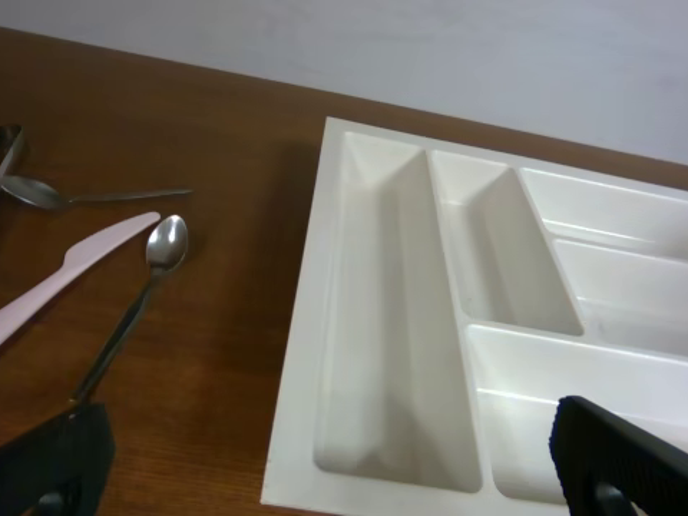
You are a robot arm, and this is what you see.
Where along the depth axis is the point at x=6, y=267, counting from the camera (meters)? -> 0.28 m
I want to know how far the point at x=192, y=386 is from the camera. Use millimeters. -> 251 mm
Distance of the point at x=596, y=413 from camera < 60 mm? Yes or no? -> No
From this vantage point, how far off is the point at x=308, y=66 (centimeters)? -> 58 cm
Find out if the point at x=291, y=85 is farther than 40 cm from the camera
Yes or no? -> Yes
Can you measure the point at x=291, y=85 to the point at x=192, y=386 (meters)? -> 0.44 m
